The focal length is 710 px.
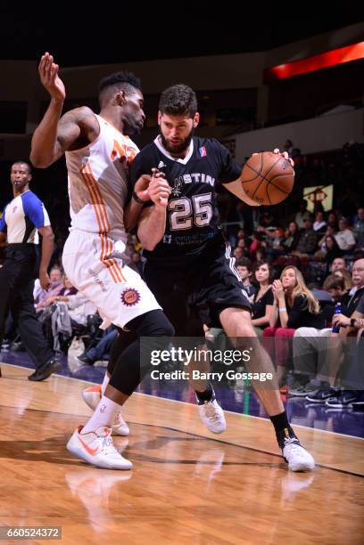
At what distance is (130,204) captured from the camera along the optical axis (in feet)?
12.0

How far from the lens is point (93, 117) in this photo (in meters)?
3.56

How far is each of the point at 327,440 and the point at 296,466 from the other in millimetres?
1087

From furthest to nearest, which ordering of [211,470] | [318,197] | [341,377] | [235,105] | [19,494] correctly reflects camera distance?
1. [235,105]
2. [318,197]
3. [341,377]
4. [211,470]
5. [19,494]

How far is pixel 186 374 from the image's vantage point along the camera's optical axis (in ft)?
14.4

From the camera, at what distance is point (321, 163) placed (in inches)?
631

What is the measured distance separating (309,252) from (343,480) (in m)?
9.26

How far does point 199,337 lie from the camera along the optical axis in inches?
160

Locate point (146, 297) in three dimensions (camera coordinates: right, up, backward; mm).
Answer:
(-170, -123, -3418)

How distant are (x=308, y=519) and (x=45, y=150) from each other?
187 cm

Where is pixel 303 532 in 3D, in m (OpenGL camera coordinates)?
(0.41, -0.87, -2.36)

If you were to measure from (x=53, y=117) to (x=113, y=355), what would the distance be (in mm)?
1521

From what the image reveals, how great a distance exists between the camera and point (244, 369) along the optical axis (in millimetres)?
7230

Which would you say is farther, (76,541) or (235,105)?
(235,105)

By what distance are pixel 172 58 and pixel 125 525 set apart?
2187cm

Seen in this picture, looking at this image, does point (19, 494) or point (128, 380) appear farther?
point (128, 380)

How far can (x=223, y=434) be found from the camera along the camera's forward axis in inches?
173

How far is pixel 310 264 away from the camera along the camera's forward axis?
11031 mm

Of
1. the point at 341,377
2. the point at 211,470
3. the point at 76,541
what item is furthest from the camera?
the point at 341,377

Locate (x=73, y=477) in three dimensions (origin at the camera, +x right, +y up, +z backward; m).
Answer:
(-0.46, -0.88, -3.03)

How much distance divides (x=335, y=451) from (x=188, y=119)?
2.02 metres

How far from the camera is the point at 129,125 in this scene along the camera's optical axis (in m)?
3.92

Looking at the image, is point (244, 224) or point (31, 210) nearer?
point (31, 210)
